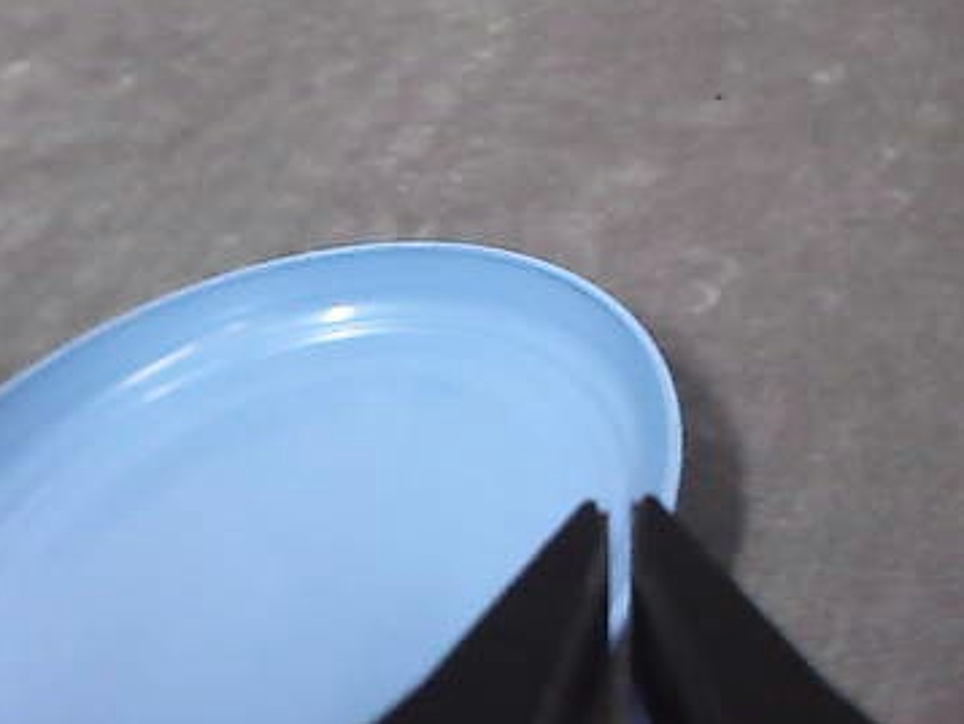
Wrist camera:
Tell me the along-axis distance from the gripper's tips to the blue plate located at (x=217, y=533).
1. 16 cm
2. 25 cm
1
Is the blue plate sitting left or right of the fingertips?
1. left
2. right
1
